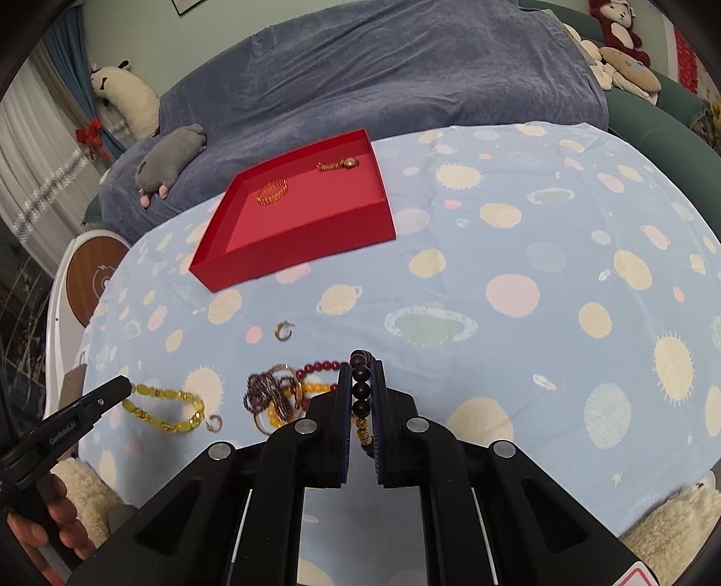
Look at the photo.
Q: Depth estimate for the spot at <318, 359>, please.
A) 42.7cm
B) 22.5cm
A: B
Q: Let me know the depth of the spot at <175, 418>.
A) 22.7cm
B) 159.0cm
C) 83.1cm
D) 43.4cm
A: A
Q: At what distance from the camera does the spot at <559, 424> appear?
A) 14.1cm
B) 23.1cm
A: A
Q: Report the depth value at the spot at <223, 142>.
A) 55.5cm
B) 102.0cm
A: B
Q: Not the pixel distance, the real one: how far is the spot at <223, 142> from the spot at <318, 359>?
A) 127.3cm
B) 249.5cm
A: A
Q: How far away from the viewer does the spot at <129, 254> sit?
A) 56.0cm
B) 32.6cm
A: A
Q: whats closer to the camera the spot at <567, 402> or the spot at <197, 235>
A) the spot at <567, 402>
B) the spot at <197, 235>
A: A
